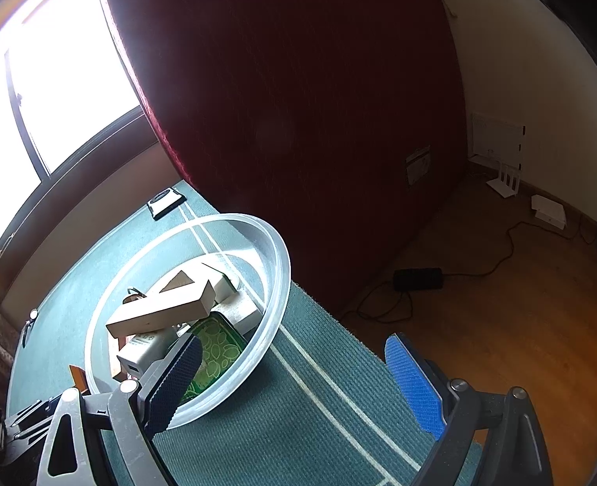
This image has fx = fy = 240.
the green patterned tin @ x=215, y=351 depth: 5.3in
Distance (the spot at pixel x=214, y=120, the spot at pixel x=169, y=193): 7.8in
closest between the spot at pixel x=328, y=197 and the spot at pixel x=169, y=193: the spot at pixel x=169, y=193
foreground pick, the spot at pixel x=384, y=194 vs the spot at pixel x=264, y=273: the spot at pixel x=264, y=273
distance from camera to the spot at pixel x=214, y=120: 18.9in
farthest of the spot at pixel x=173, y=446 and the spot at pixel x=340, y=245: the spot at pixel x=340, y=245
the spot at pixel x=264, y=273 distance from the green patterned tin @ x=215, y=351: 3.6in
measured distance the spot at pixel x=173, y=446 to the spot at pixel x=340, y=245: 30.4in
